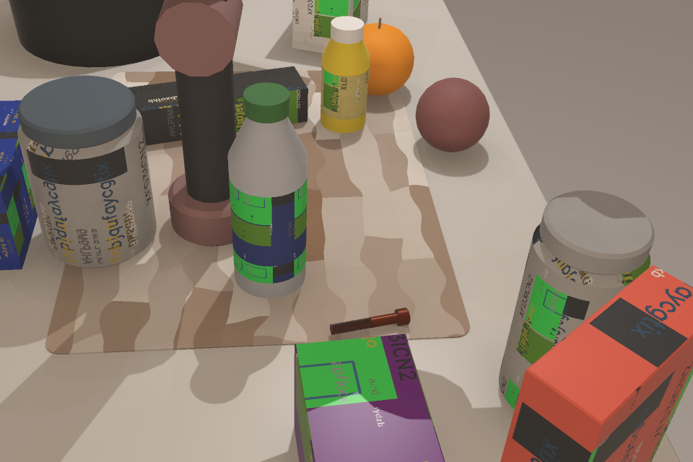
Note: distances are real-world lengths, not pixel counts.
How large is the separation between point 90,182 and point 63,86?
0.08m

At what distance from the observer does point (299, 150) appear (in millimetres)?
545

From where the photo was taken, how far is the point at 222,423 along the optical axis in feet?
1.69

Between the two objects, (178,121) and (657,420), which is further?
(178,121)

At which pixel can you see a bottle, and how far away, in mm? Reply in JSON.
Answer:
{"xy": [344, 76], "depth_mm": 745}

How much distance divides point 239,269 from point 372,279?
0.10 meters

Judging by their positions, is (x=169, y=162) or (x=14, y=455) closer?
(x=14, y=455)

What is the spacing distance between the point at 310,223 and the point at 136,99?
208 millimetres

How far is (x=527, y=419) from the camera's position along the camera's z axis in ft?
1.11

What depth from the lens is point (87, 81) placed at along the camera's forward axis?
59.3 cm

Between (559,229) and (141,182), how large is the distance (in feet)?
1.02

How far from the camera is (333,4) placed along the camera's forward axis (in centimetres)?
87.2

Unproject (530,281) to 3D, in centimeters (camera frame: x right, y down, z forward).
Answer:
(10.7, 2.9, 47.3)

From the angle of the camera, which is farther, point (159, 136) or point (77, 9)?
point (77, 9)

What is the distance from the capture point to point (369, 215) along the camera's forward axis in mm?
685

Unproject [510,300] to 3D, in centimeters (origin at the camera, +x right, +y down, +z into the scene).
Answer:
(12.4, 5.3, 61.4)

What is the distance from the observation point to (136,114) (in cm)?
58.2

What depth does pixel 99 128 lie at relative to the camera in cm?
54.8
